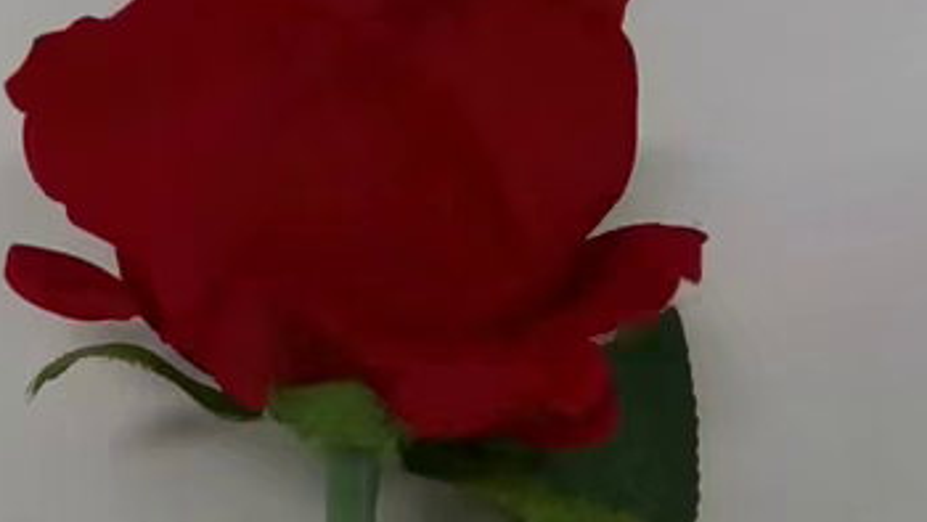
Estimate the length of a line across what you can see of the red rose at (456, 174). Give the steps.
Physical span: about 9.1 cm
Endpoints: (24, 66), (700, 235)
Apparent span = sqrt((700 - 24)^2 + (235 - 66)^2) = 697 px
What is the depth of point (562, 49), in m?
0.117
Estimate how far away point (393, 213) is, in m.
0.114
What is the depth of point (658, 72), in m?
0.184
